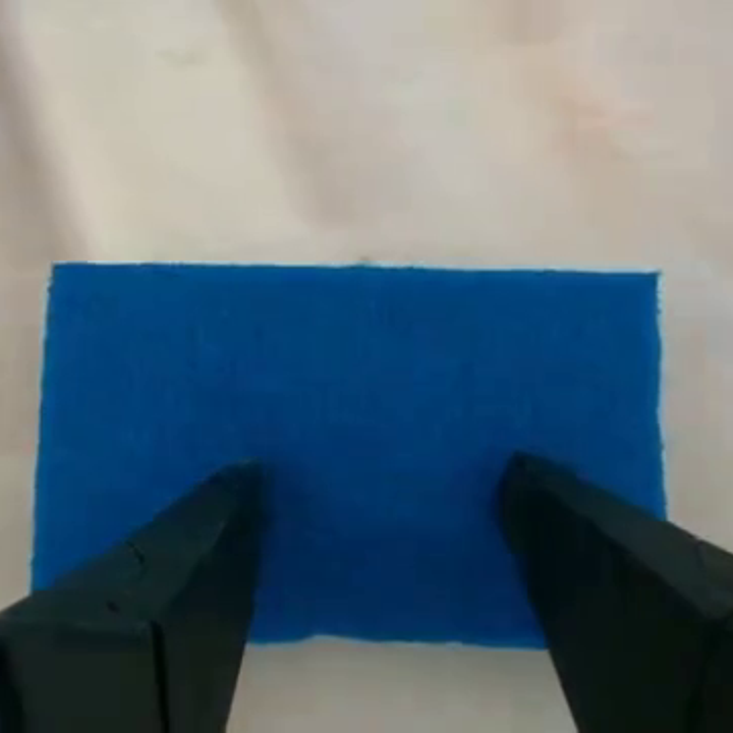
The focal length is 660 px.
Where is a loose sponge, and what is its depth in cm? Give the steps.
Position in the image: (357, 387)
Opposite edges: (39, 450), (662, 461)
Size in pixels = sqrt((662 - 39)^2 + (461 - 450)^2) = 623 px
Real size ≈ 9.6 cm
Depth = focal length * real size / size in pixels = 660 * 9.6 / 623 = 10.2 cm
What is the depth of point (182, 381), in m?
0.101
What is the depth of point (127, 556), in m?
0.069
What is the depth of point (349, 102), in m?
0.128
